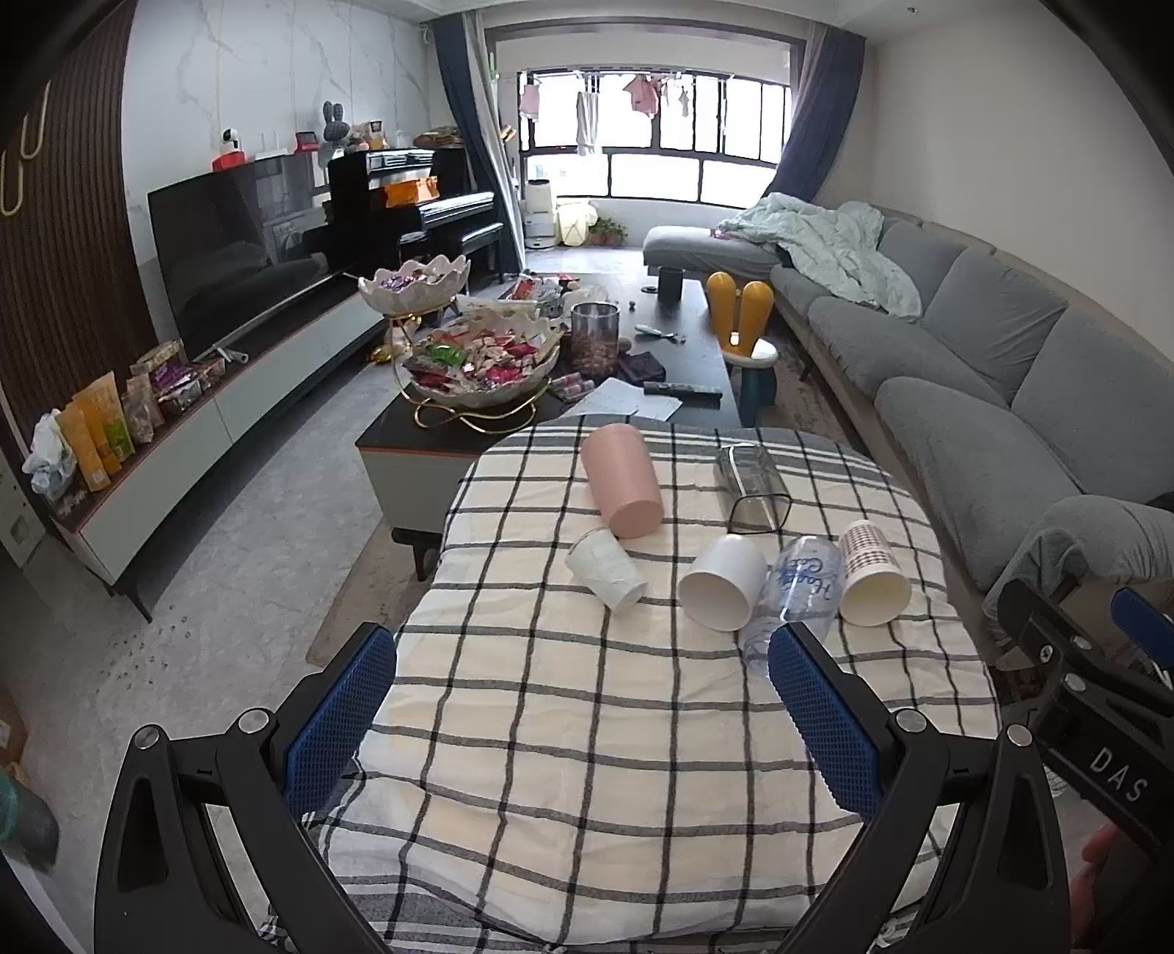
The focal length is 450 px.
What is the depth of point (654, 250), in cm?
225.6
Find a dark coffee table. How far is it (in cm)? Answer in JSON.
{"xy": [690, 330], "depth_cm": 114.4}
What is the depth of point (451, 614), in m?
0.39
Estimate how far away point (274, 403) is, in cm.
137.7
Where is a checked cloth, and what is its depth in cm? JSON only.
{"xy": [587, 734], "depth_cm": 30.6}
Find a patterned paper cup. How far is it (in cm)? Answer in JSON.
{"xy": [871, 574], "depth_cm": 33.0}
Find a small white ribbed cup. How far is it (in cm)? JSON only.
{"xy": [605, 569], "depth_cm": 37.7}
